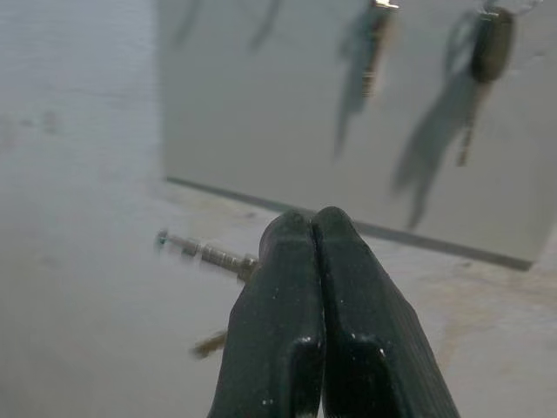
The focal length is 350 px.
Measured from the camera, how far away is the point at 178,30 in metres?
0.278

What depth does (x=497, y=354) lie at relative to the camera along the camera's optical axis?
10.36 inches

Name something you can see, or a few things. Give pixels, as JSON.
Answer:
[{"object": "metal key", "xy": [204, 253]}]

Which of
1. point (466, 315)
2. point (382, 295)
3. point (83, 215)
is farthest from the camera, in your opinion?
point (83, 215)

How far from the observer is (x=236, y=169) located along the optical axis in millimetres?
299

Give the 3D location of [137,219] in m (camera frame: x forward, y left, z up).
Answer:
(0.368, 0.147, -0.015)

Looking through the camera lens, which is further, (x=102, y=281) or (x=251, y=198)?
(x=102, y=281)

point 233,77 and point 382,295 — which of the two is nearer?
point 382,295

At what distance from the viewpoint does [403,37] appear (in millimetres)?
214

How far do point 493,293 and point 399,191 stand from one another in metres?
0.100

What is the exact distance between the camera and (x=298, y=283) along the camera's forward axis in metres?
0.065

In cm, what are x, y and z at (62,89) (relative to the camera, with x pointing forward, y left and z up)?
(35.2, 21.6, 11.6)

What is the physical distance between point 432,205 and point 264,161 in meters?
0.130

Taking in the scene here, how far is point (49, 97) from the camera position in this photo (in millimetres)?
363

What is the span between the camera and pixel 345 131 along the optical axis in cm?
24.9

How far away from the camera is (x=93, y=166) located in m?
0.369

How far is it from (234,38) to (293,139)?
86 millimetres

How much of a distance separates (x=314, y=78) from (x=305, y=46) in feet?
0.072
